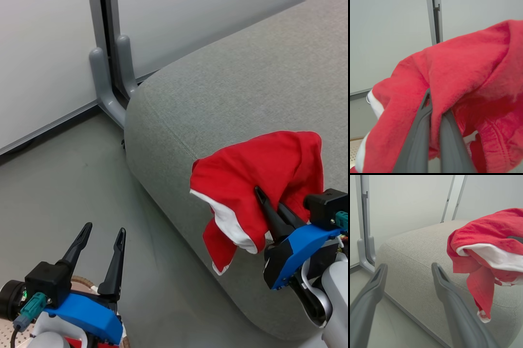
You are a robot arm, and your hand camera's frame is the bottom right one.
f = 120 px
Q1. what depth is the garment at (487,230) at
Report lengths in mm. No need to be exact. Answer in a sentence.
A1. The camera is 209 mm from the garment at (487,230).

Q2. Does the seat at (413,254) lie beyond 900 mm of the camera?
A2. nope

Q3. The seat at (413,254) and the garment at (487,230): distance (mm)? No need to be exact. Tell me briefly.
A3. Roughly 265 mm in a straight line.

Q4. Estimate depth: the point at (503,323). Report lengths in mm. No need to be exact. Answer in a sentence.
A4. It's about 317 mm away.

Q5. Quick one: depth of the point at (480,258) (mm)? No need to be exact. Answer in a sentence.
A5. The depth is 191 mm.

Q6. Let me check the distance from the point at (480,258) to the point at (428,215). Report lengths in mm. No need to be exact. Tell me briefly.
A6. ~1118 mm

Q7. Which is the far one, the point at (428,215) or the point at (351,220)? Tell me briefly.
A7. Looks like the point at (428,215).

